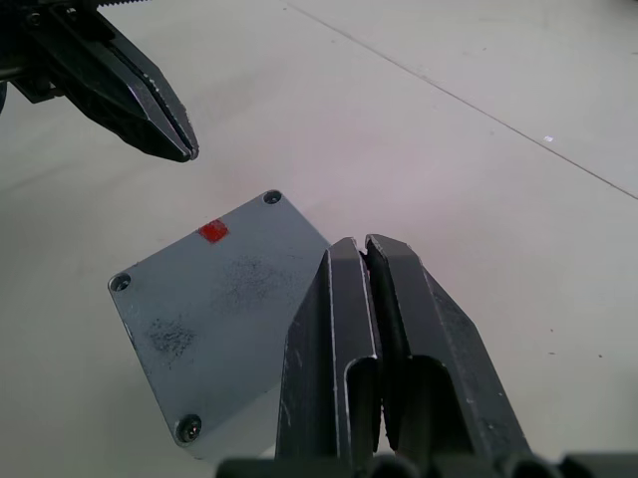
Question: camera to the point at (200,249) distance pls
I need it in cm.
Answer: 14.6 cm.

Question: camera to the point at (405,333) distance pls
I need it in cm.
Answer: 6.2 cm.

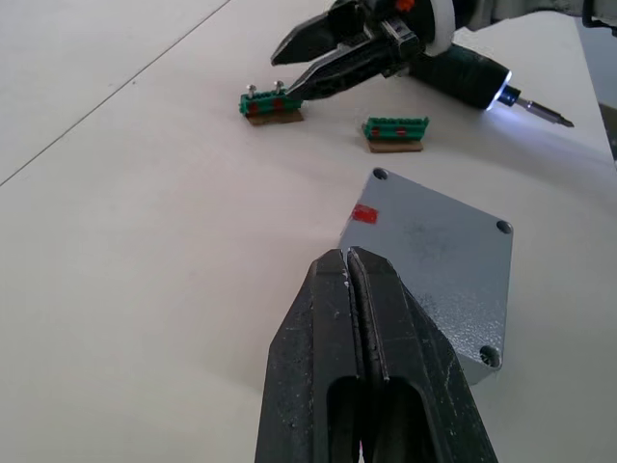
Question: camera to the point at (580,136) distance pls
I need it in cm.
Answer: 30.0 cm.

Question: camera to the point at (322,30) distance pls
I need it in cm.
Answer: 24.8 cm.

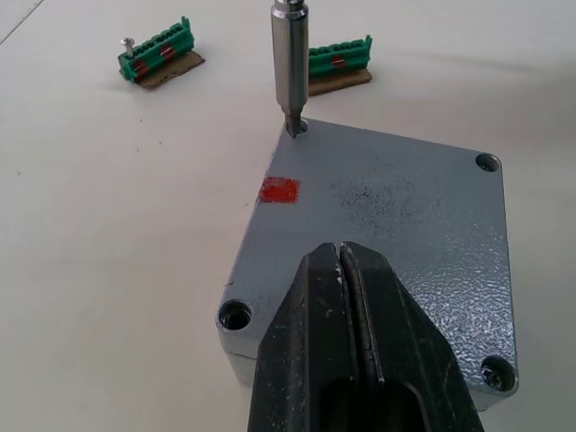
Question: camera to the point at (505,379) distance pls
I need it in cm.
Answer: 8.4 cm.

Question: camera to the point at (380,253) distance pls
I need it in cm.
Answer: 10.5 cm.

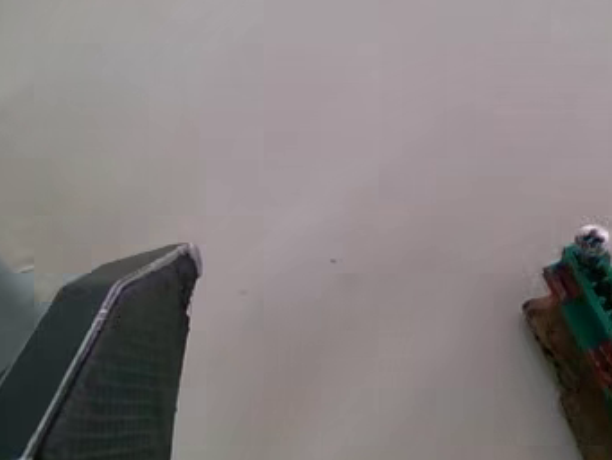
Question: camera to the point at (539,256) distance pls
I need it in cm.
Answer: 16.3 cm.

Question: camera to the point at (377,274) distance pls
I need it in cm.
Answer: 16.7 cm.

